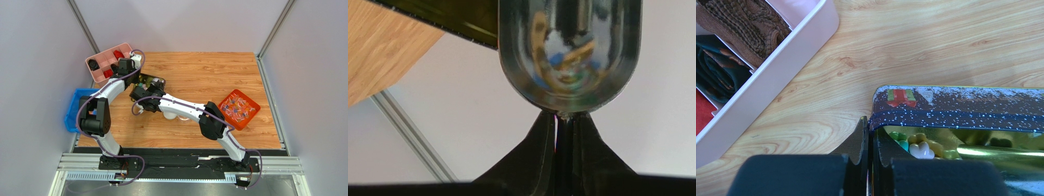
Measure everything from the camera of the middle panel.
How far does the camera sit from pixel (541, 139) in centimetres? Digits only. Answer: 9.7
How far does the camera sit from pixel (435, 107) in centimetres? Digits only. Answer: 82.8
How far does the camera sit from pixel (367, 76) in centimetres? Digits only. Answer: 63.7
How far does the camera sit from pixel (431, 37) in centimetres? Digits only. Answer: 66.7
